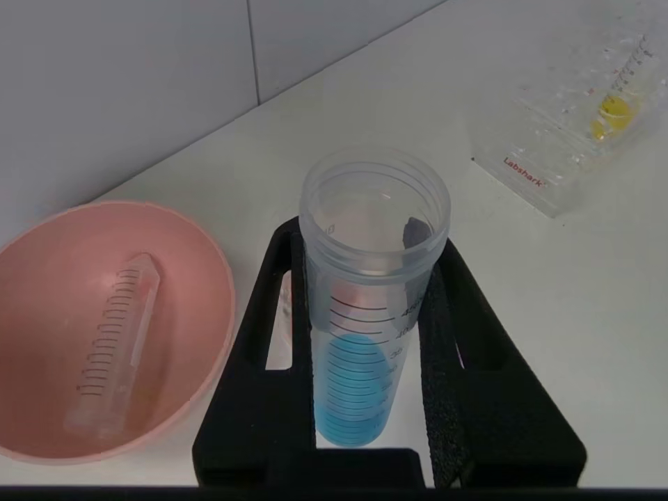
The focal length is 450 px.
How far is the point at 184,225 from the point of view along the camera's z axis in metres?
0.271

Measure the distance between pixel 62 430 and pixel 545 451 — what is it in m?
0.258

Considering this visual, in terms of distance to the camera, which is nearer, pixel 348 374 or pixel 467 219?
pixel 348 374

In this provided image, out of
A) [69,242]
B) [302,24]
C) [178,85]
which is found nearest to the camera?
[69,242]

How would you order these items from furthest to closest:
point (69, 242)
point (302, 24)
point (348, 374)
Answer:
point (302, 24)
point (69, 242)
point (348, 374)

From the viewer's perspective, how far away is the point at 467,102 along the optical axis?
44.7 cm

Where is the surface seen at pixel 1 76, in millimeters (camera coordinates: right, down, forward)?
(-194, -101, 252)

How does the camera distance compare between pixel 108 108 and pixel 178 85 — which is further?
pixel 178 85

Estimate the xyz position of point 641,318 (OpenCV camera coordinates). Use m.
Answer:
(0.230, 0.051, 0.342)

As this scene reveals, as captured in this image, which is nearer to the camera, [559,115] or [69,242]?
[69,242]

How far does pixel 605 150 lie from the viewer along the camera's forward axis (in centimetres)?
42.0

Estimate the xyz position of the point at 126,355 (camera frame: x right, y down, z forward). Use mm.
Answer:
(-121, 61, 257)

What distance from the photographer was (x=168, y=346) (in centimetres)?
29.6

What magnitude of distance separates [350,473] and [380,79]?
447 millimetres

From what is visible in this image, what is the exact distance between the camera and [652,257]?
14.57 inches

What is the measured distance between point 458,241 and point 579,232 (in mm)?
105

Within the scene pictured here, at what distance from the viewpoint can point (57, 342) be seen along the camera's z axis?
28.3 cm

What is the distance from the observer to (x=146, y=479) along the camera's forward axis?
0.272m

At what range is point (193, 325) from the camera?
0.296m

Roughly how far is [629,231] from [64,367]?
441 millimetres

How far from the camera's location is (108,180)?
1.192 feet

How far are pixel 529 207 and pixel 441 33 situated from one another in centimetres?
23.9

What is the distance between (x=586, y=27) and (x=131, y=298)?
56.6 cm
